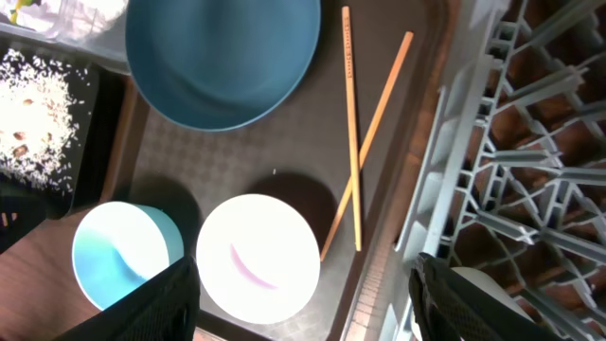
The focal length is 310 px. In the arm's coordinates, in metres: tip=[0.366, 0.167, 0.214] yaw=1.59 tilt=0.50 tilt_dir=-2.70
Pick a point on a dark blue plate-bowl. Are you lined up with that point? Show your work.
Dark blue plate-bowl: at (220, 52)
Going straight down, the gripper lands at: (347, 209)
Gap right in the picture ≈ -0.140 m
Gap up in the picture ≈ 0.167 m
Picture right, in the arm's axes = (cos(yaw), sin(yaw)) = (cos(1.59), sin(1.59)) = (-0.019, 1.000)
Picture up, in the arm's axes = (-sin(yaw), cos(yaw)) = (-1.000, -0.019)
Move = gap right × picture right + gap up × picture up = -0.140 × (-0.019, 1.000) + 0.167 × (-1.000, -0.019) = (-0.164, -0.143) m
Goal = tip + move = (0.366, 0.167) + (-0.164, -0.143) = (0.202, 0.024) m
Length of the move = √((-0.164)² + (-0.143)²) = 0.218 m
Lined up (within 0.02 m)? 0.218 ≥ 0.02, so no
